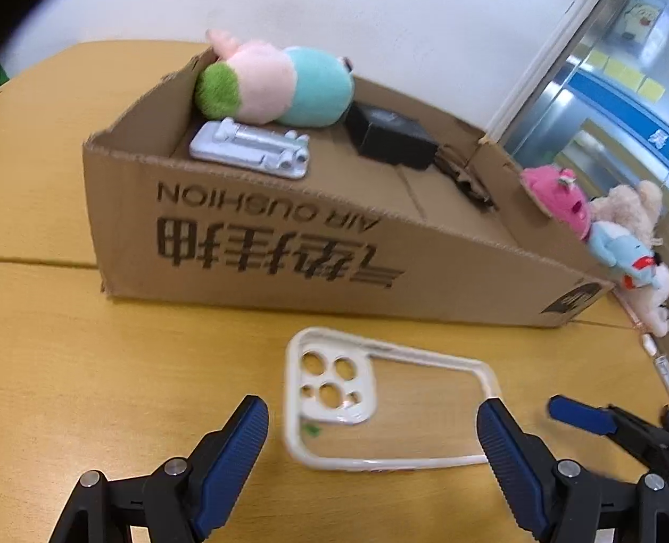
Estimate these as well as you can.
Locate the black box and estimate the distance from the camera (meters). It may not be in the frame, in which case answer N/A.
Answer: (x=391, y=136), 0.37m
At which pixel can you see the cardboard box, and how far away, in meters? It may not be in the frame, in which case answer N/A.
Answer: (x=317, y=261), 0.16m
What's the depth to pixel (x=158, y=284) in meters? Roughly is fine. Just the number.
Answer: 0.16
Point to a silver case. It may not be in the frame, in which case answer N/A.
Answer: (x=250, y=147)
